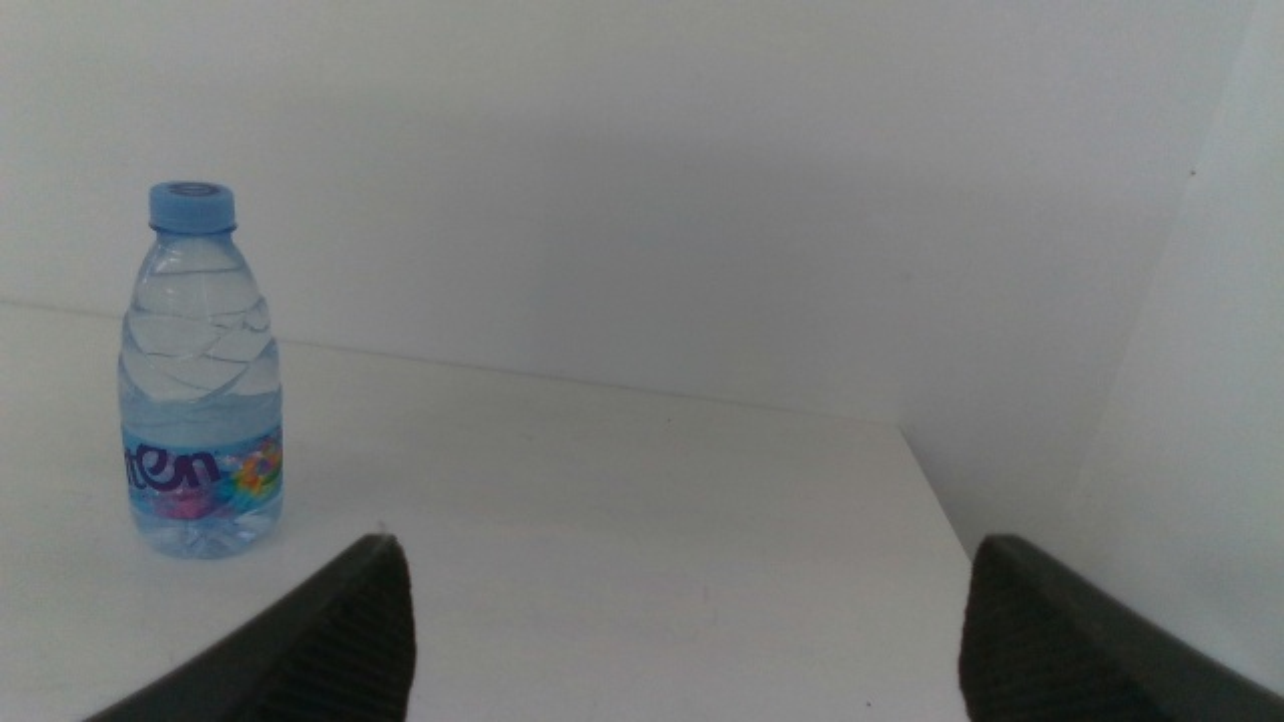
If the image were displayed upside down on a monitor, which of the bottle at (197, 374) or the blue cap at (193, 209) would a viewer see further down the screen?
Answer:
the blue cap
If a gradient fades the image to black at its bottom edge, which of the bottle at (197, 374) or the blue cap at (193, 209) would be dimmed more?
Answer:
the bottle
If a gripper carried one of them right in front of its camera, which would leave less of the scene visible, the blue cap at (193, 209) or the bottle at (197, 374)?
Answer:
the bottle
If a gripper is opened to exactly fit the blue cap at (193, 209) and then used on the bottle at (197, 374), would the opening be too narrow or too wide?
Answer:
too narrow
